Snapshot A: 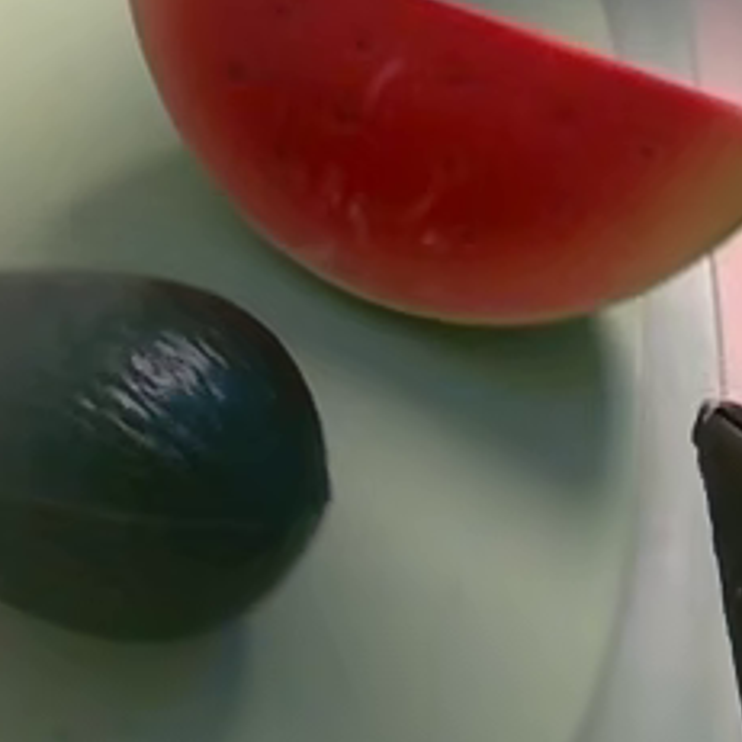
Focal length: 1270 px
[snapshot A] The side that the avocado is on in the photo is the left.
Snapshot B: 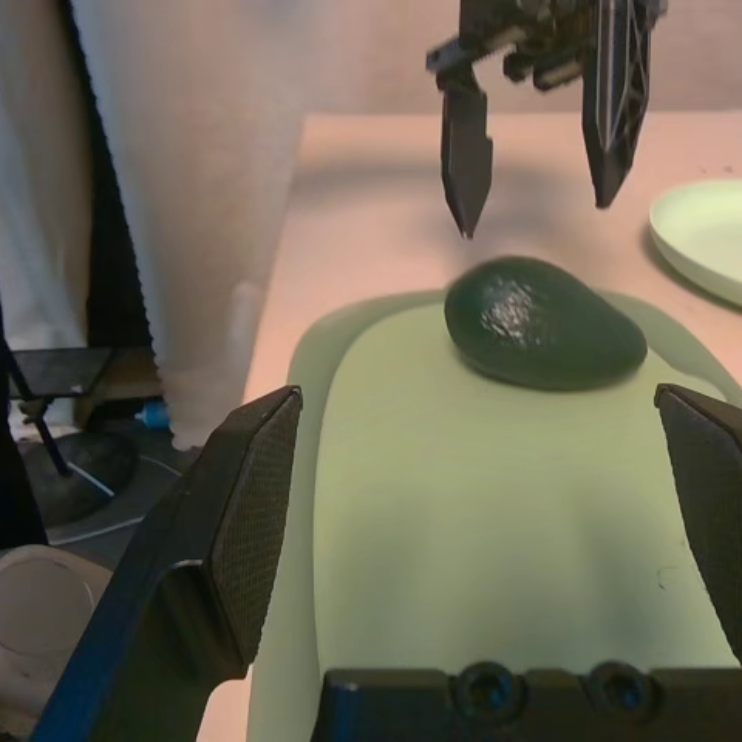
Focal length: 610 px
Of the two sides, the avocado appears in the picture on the right.
